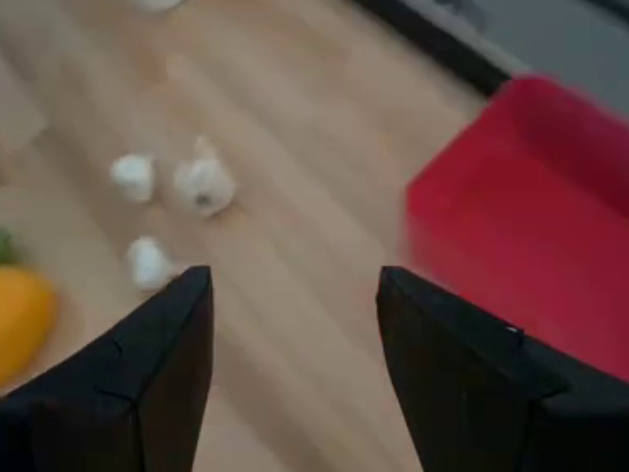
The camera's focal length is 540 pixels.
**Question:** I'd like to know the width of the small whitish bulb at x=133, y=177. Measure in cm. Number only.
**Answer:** 3.1

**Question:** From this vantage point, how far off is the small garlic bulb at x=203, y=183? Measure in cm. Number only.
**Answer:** 34.7

